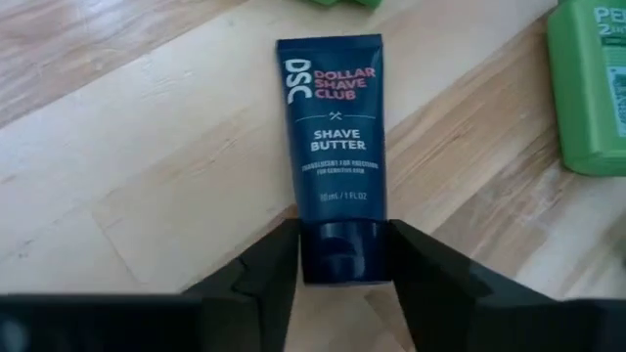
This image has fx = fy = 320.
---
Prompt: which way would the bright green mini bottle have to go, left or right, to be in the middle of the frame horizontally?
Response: left

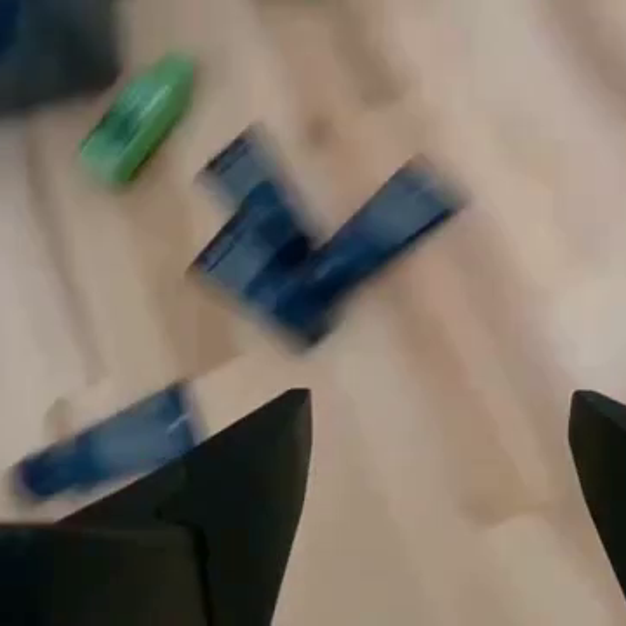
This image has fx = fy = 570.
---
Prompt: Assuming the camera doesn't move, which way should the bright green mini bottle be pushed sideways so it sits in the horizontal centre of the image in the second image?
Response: right

